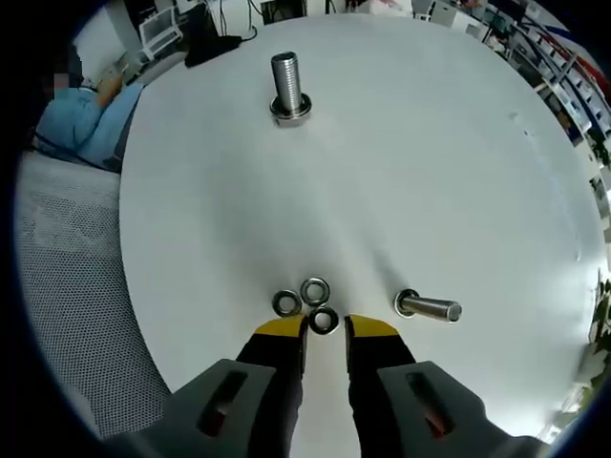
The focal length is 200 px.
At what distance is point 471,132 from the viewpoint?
17.2 cm

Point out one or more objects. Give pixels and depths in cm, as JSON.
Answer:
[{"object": "white desk", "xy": [431, 173], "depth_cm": 15.6}]

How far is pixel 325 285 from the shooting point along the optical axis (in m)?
0.130

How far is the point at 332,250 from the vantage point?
0.141 metres

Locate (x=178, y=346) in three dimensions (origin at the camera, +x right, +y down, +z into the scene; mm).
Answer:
(-124, 105, 119)

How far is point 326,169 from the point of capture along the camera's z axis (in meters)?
0.157

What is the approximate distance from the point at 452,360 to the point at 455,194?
148mm

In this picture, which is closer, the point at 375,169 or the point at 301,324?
the point at 301,324

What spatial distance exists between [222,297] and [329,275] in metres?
0.082

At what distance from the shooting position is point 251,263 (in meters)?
0.139

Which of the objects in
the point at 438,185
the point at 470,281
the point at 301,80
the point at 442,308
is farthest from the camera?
the point at 301,80

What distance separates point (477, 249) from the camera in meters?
0.138

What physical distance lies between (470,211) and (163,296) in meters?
0.287

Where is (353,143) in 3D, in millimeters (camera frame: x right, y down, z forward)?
(29, -73, 163)

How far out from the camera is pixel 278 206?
15.0 cm

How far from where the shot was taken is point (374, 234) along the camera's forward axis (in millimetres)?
143

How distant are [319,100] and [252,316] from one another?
207 millimetres

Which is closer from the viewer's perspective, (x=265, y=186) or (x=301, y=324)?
(x=301, y=324)
